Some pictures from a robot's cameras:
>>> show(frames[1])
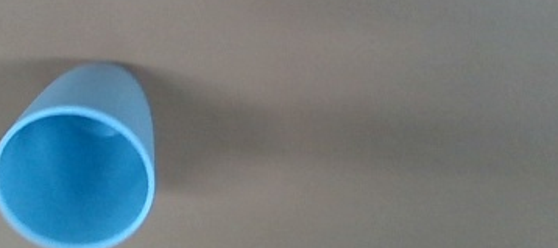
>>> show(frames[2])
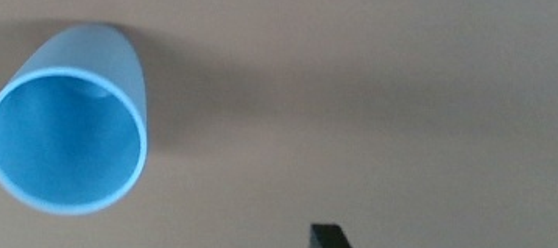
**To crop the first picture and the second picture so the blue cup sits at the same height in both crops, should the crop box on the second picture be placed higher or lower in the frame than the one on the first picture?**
higher

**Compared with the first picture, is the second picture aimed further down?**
yes

